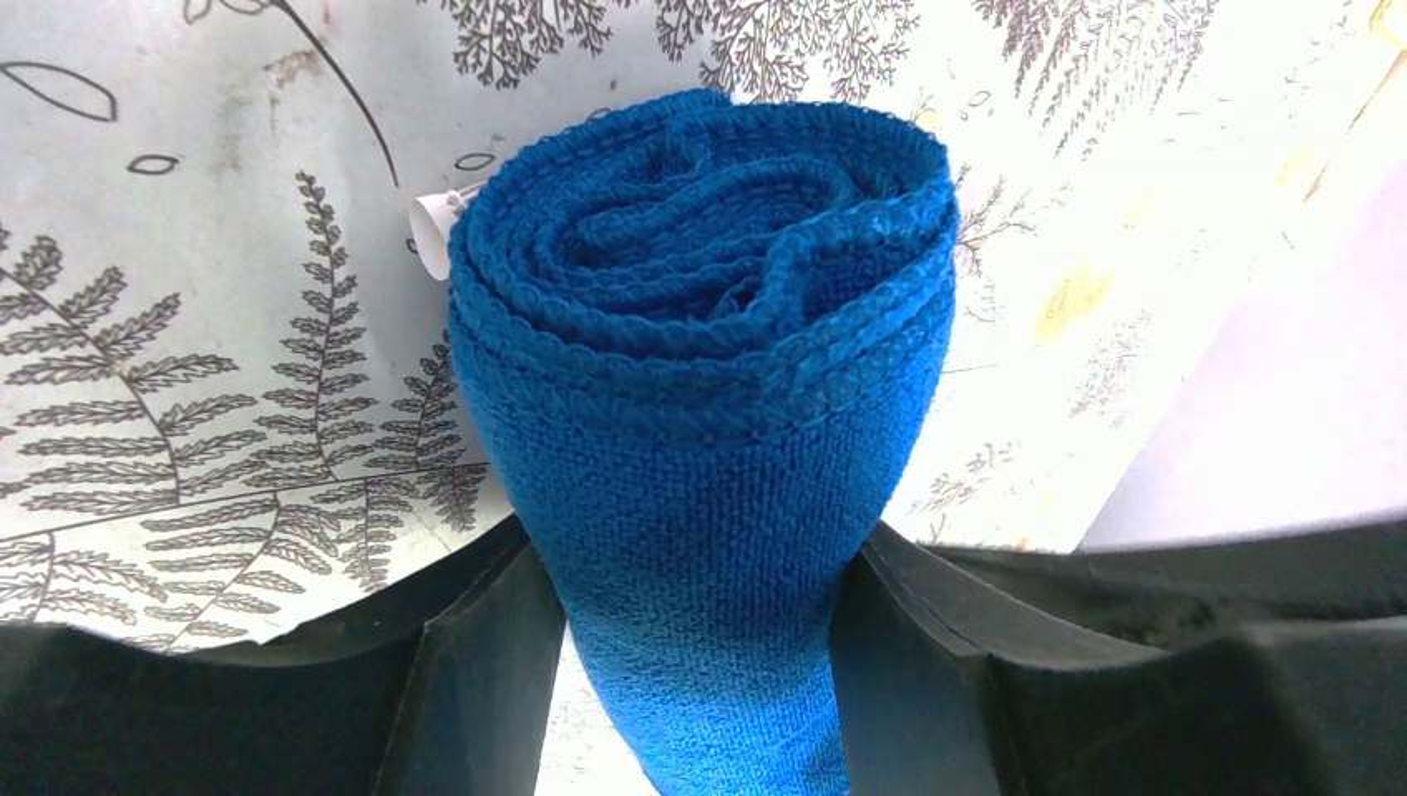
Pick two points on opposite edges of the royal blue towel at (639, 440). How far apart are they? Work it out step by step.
Real size ≈ 5.6 cm
Endpoints: (481, 432), (907, 455)
Apparent size = √((907 - 481)² + (455 - 432)²) = 427 px
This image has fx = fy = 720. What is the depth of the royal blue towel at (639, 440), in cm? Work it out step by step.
Distance = focal length · real size / apparent size = 720 · 5.6 / 427 = 9.4 cm
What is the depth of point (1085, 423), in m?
0.422
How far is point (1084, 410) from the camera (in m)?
0.407
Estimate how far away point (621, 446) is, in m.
0.081
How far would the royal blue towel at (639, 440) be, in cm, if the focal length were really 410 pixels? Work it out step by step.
Distance = focal length · real size / apparent size = 410 · 5.6 / 427 = 5.4 cm
